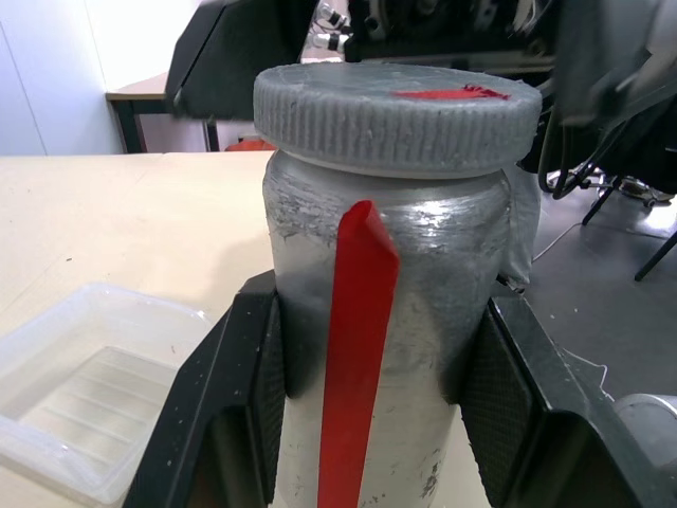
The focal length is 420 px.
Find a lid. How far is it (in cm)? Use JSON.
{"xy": [397, 118], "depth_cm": 5.5}
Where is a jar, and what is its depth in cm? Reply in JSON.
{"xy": [423, 275], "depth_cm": 6.3}
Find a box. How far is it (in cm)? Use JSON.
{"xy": [63, 424], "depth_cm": 22.2}
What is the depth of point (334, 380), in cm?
7.1
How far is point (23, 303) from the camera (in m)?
0.314
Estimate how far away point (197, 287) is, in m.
0.330
